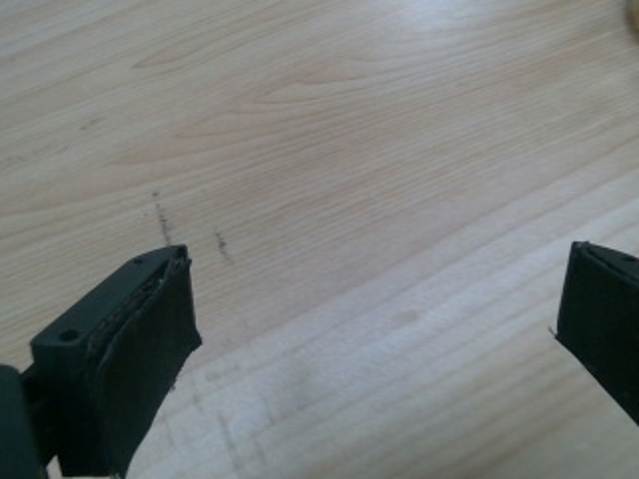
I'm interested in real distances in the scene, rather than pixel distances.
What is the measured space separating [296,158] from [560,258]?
0.115 m

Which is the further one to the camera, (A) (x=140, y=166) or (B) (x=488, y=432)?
(A) (x=140, y=166)

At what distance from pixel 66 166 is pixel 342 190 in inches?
5.24

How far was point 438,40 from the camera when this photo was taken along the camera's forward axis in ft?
0.698

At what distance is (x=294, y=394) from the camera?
0.153 m

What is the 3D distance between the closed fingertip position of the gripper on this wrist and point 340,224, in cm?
6.7

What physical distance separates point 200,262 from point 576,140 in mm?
166

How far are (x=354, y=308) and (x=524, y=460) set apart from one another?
74mm

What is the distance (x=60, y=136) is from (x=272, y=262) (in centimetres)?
13.1

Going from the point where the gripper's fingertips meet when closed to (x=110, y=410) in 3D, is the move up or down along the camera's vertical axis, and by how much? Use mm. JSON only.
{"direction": "down", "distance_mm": 18}

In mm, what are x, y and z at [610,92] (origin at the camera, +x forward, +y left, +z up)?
(189, -130, 66)

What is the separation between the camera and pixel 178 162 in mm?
201

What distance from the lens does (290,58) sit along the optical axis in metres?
0.219

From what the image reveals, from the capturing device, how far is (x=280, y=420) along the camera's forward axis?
15.0 centimetres

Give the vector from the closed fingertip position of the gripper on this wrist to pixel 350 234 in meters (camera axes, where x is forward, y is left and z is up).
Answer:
(0.063, 0.000, 0.010)

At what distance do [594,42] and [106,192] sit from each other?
0.782ft

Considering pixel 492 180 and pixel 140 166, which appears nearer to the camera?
pixel 492 180

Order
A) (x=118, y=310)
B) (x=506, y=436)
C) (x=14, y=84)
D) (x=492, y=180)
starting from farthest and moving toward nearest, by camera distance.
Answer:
1. (x=14, y=84)
2. (x=492, y=180)
3. (x=506, y=436)
4. (x=118, y=310)

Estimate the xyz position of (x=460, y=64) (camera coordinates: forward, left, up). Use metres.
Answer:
(0.205, -0.067, 0.084)

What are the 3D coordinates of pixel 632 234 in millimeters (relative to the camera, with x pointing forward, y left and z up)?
(161, -120, 2)

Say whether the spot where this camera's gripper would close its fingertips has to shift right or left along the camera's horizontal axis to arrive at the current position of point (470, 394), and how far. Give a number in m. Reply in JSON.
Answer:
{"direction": "right", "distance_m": 0.038}

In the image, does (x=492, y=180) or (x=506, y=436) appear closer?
(x=506, y=436)

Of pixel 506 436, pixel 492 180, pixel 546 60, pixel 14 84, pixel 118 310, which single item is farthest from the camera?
pixel 14 84

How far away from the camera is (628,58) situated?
19.5cm

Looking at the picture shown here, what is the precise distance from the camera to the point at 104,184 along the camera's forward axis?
0.662ft

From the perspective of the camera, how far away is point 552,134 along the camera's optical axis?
0.602ft

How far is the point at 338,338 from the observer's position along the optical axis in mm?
159
